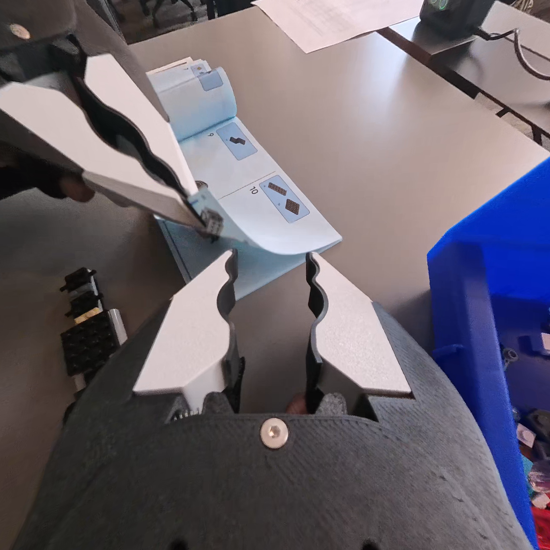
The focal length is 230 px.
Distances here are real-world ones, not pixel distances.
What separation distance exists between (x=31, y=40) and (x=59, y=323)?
0.171m

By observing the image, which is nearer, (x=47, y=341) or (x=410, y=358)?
(x=410, y=358)

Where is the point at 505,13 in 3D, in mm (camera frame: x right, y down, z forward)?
(309, -351, 310)

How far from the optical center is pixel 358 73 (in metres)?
0.280

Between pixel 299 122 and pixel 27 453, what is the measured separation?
0.349 metres

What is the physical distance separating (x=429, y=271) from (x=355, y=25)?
0.401 meters

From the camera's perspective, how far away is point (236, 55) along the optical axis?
0.322 m

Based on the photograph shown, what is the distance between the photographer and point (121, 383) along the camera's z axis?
0.063 m

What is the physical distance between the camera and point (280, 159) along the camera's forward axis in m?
0.232

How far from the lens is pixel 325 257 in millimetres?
183

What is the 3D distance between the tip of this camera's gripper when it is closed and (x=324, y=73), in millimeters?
278

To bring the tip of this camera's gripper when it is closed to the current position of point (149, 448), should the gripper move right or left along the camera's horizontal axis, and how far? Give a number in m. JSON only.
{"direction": "left", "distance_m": 0.024}

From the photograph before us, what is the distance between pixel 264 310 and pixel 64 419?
13.5 centimetres

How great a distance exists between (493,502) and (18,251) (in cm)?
32.9

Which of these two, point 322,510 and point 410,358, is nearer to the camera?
point 322,510

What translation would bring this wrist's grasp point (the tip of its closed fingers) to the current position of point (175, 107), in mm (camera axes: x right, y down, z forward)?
(-98, -152, 76)

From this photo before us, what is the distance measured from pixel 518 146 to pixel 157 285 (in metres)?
0.344

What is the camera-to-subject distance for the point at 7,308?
0.614 feet

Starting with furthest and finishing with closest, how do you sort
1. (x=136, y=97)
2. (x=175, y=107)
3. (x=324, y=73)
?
(x=324, y=73)
(x=175, y=107)
(x=136, y=97)

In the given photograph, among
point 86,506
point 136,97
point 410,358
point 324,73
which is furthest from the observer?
point 324,73

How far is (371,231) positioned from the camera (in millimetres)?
189

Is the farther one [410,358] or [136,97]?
[136,97]

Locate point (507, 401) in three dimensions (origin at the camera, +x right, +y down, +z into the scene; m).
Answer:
(0.093, 0.051, 0.093)

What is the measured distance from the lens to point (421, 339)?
153 mm

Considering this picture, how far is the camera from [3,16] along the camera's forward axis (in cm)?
10.2

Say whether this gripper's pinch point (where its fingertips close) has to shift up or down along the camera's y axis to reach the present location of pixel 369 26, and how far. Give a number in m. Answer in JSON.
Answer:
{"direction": "up", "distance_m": 0.335}

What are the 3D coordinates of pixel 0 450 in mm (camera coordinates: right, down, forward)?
(-173, 111, 146)
